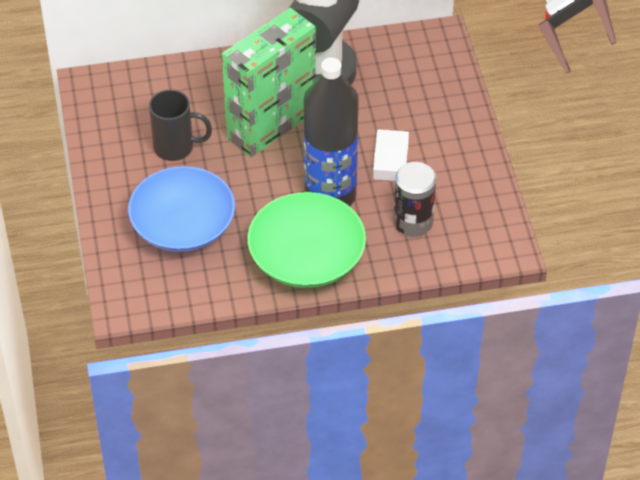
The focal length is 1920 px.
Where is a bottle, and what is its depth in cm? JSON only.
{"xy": [331, 135], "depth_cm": 306.0}
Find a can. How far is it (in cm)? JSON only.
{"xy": [414, 199], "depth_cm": 309.8}
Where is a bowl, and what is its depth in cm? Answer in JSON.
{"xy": [181, 208], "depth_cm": 321.3}
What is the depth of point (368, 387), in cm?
268.7
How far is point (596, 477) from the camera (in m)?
3.004
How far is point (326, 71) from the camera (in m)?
2.989
